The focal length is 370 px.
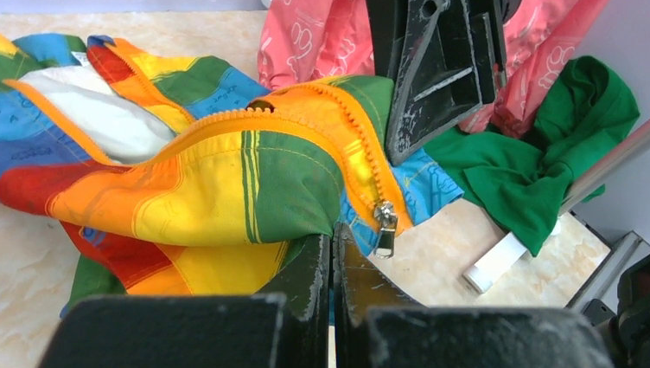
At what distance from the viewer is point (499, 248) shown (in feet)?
1.476

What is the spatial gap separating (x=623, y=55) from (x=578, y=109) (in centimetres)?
9.1

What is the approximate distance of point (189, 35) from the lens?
60.1 centimetres

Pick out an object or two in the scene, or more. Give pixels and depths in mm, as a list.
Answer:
- orange zipper (306, 124): 144 mm

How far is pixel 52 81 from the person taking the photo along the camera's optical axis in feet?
1.039

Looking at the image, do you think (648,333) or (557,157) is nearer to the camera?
(648,333)

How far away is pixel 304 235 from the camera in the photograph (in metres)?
0.129

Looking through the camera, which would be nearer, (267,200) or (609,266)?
(267,200)

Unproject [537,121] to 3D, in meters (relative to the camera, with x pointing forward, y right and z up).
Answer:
(0.599, 0.346, 0.101)

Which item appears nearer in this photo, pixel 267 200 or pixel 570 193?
pixel 267 200

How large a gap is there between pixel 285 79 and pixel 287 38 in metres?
0.051

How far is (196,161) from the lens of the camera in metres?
0.146

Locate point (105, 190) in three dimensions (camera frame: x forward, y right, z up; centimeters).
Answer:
(17.0, -9.9, -0.3)

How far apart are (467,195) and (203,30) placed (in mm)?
498

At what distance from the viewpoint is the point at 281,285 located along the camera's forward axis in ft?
0.280

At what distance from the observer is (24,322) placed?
28.0 centimetres

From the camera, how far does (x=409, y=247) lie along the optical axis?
0.435 m

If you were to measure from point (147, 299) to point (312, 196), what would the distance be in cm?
10.0
